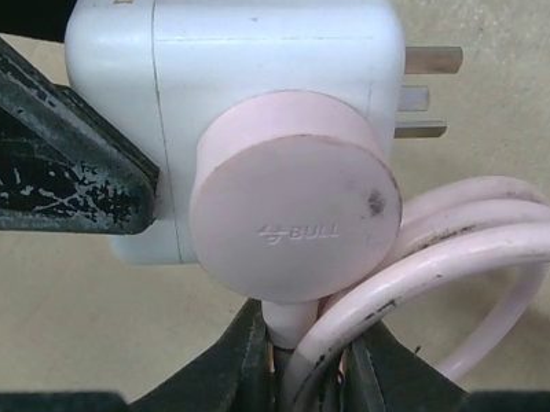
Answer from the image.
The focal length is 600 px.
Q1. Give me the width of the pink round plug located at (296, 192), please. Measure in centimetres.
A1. Around 3.3 cm across.

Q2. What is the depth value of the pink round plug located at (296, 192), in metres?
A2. Roughly 0.094 m from the viewpoint.

